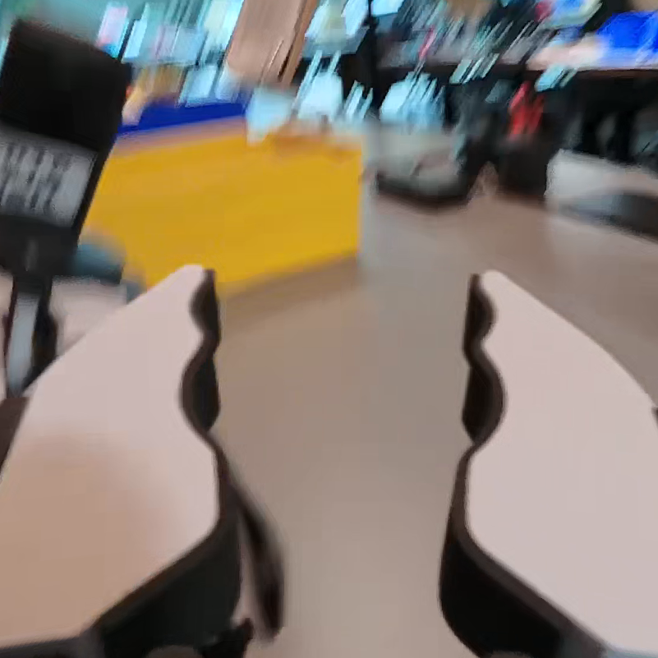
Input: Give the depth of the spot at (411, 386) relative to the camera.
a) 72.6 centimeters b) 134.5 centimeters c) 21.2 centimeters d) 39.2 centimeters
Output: d
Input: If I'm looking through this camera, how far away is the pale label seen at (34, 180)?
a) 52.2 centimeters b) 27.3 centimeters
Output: b
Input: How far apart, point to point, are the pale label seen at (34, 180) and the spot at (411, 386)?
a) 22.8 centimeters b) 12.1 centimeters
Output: a
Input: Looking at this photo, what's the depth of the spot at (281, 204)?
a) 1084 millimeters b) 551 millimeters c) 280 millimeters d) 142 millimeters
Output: b
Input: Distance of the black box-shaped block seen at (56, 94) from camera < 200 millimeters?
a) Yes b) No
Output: b
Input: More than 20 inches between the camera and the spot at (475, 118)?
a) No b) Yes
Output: b
